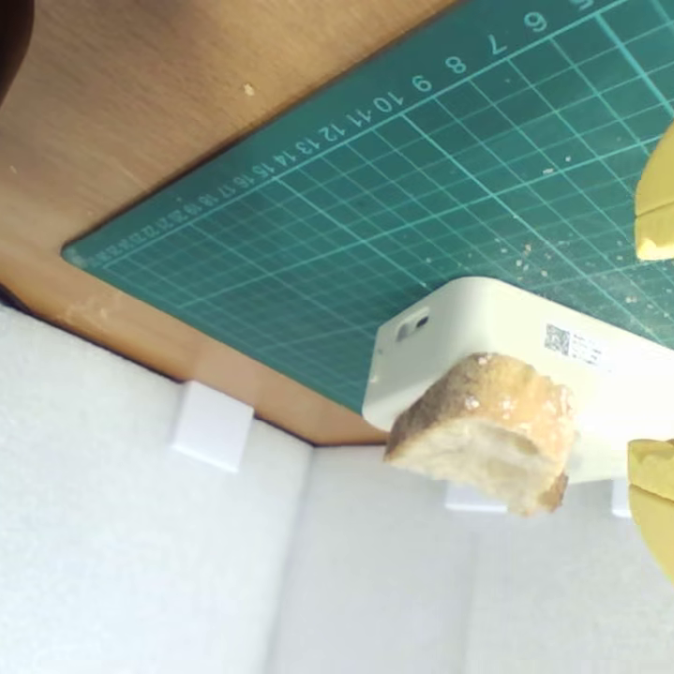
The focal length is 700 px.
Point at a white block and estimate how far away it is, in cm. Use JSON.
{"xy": [212, 425], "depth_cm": 63.8}
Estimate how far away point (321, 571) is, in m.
0.653
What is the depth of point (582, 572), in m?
0.464
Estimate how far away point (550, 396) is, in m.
0.288
